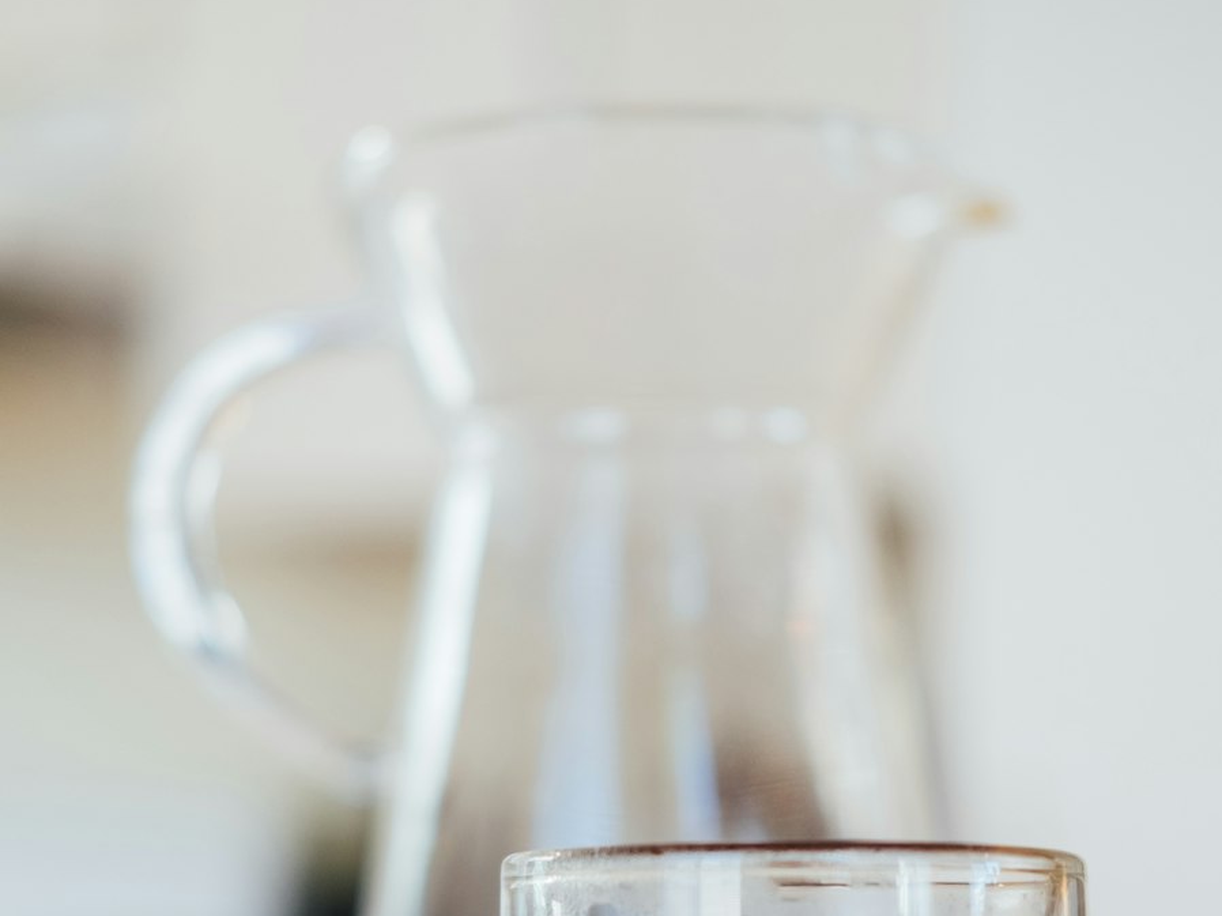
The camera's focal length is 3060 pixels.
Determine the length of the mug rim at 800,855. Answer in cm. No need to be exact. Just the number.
9
